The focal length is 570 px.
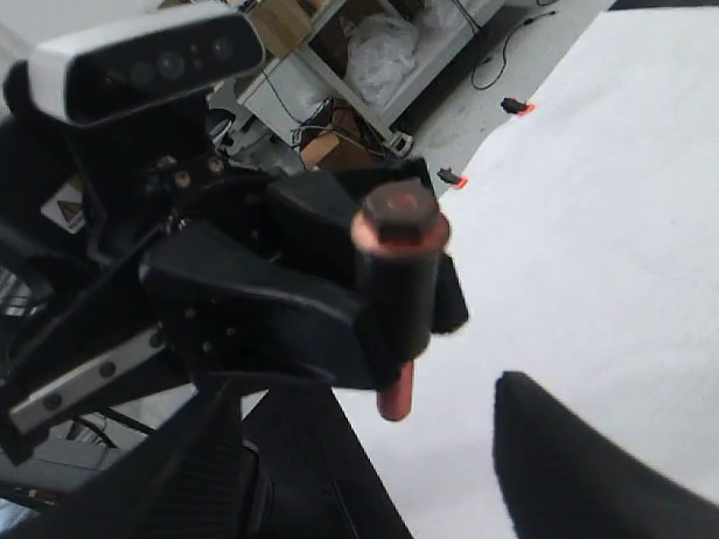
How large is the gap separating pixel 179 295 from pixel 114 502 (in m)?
0.058

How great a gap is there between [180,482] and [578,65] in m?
0.750

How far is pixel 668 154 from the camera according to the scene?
53.6cm

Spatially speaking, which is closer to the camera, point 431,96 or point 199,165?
point 199,165

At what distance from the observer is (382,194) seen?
0.117 metres

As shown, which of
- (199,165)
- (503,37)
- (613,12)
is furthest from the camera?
(503,37)

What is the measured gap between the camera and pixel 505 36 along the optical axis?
2.445 metres

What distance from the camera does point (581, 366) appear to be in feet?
1.565

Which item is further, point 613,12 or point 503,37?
point 503,37

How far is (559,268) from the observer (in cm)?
55.3

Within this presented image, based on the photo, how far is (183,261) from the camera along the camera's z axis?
0.130m

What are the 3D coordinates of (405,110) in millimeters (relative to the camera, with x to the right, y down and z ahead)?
(221, -762, 2716)

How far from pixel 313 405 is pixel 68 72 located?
0.613m

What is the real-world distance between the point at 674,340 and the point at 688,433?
7.2 cm

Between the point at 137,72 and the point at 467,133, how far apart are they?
219.5 cm

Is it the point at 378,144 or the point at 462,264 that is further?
the point at 378,144

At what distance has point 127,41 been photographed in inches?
5.54

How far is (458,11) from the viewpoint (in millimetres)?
2402

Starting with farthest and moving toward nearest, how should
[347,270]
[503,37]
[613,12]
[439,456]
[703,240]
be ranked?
[503,37], [613,12], [439,456], [703,240], [347,270]

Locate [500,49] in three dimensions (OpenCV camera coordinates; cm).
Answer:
(59.9, -93.7, 241.3)

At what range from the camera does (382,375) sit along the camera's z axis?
11.7 centimetres

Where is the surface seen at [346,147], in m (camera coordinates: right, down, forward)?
(-0.058, -0.524, 2.445)

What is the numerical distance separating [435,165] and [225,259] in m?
2.203
